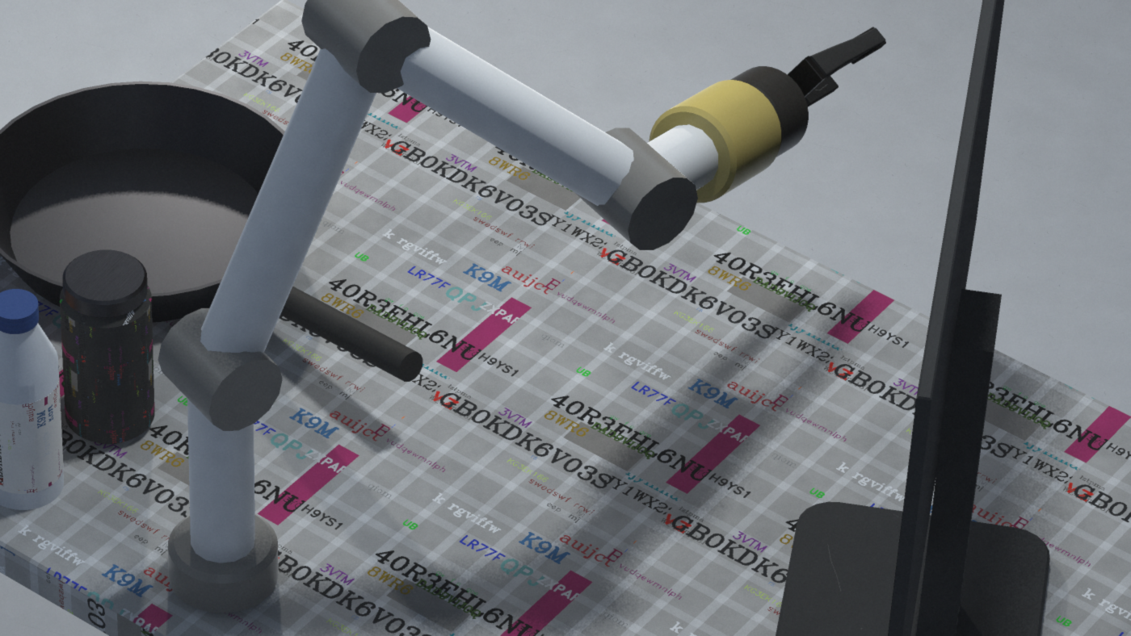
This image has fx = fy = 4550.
Input: What's the distance to point x=1015, y=460 from the camera position? Give it in feet. A rough figure will do.
Output: 10
Input: For this image, is the jar near x=107, y=347 less than 20 feet away from the camera? Write 1 for yes and 0 for no.
Output: 1
Input: If you measured straight from the pan near x=153, y=199 to the jar near x=107, y=347 with a ruler, what would you get? Give it in feet. A rough figure will do.
Output: 1
Input: Tell which is farther away: point x=903, y=219 or the bottle near x=28, y=407.
Output: point x=903, y=219
Input: What's the z-distance of the pan near x=153, y=199 from the camera? Give it in feet. A rough figure will do.
Output: 11
Input: How far is point x=75, y=429 from where the picture was taken? Give it in feet. A rough figure will do.
Output: 10
Input: Next, the distance between point x=233, y=427 and point x=662, y=220. Give it in feet. A rough figure will do.
Output: 1
